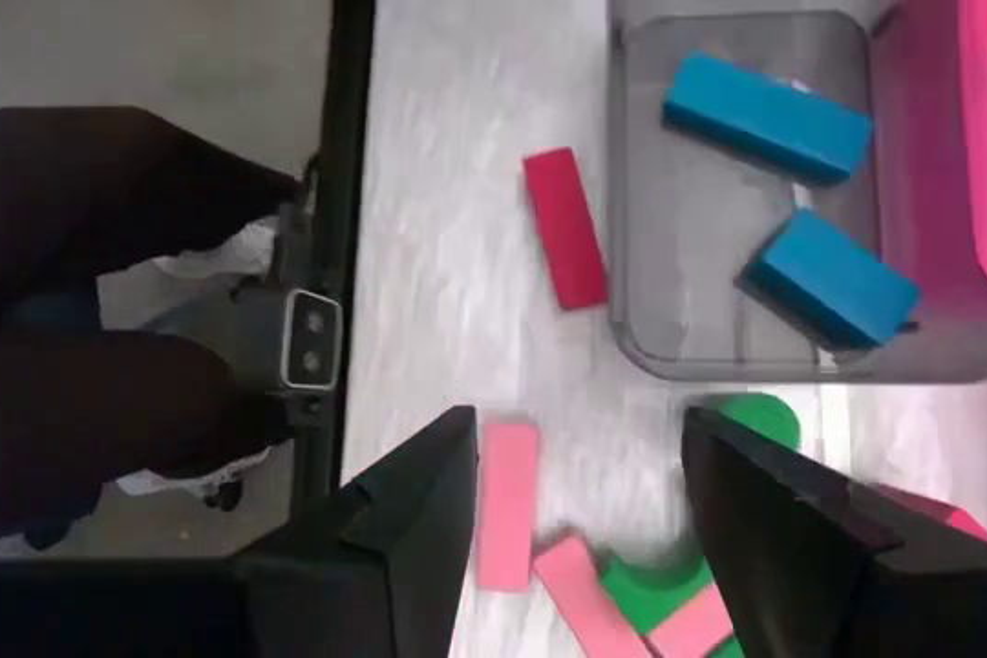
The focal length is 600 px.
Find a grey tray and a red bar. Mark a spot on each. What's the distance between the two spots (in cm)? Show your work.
Grey tray: at (629, 339), depth ≈ 28.0 cm
Red bar: at (565, 231), depth ≈ 28.3 cm
Difference in the image plane ≈ 5.9 cm
Depth difference = 28.3 − 28.0 = 0.3 cm
Total distance = √(difference in the image plane² + depth difference²) = √(5.9² + 0.3²) = 5.9 cm
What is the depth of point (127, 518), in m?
1.17
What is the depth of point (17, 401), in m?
0.52
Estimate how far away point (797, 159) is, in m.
0.27
